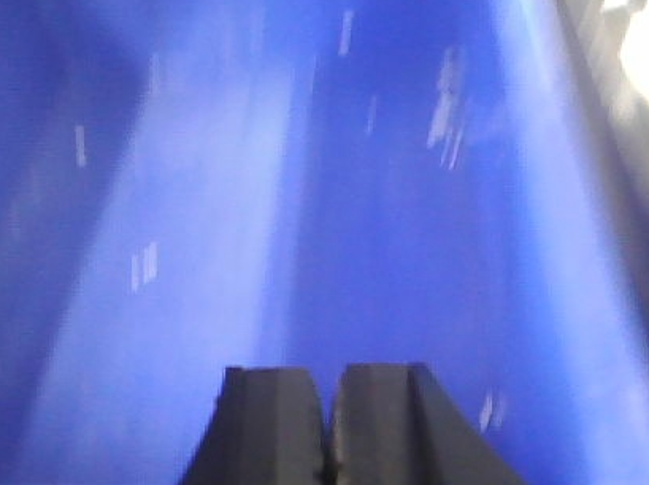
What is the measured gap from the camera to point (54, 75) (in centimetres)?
61.6

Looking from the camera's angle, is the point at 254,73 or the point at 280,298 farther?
the point at 254,73

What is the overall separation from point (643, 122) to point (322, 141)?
0.722ft

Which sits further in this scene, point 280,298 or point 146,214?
point 146,214

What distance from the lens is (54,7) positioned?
0.60 metres

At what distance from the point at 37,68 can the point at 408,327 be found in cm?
35.0

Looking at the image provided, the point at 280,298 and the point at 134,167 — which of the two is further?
the point at 134,167

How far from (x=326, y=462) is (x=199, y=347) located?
36.4 centimetres

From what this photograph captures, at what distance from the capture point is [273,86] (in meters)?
0.62

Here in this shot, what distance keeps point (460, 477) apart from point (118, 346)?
0.39 metres

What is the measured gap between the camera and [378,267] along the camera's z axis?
478 mm

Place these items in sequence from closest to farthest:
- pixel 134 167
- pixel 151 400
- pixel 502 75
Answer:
1. pixel 502 75
2. pixel 151 400
3. pixel 134 167

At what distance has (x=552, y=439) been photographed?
0.810ft

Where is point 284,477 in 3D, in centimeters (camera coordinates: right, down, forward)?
(-0.4, 2.6, 9.0)

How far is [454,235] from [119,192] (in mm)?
234

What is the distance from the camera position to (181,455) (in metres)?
0.40

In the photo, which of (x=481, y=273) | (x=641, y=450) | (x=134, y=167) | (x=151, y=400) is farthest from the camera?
(x=134, y=167)

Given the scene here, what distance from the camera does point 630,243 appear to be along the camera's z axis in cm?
48.4

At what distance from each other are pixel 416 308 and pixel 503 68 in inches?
6.70

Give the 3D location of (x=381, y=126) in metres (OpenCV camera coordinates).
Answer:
(0.042, -0.087, 0.577)

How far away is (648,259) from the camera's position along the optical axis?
464 mm

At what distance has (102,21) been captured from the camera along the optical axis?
1.993 feet

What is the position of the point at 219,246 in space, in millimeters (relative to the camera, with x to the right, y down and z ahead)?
(-67, 2, 503)
